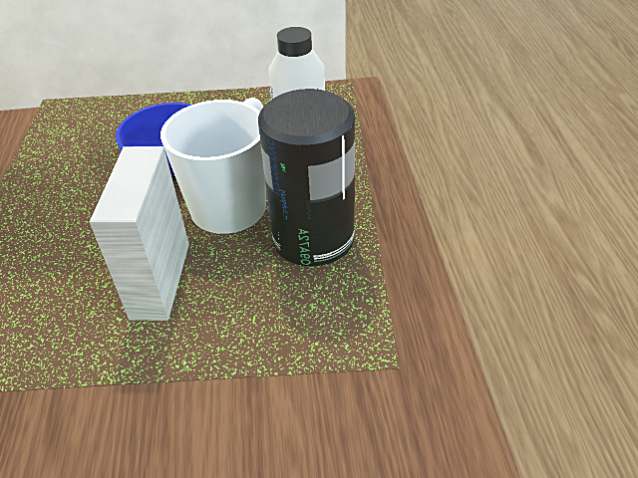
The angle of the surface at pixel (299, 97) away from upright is 90°.
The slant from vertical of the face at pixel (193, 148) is 6°.
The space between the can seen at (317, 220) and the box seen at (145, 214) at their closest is 0.068 meters.
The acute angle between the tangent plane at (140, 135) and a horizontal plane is 63°.
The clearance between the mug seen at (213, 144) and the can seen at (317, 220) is 0.012 meters.
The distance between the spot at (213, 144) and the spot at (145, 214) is 0.148 meters.
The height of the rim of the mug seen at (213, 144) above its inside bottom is 0.074 meters.
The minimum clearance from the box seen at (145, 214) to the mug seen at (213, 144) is 0.012 meters.
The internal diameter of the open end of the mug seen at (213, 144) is 0.074 meters.
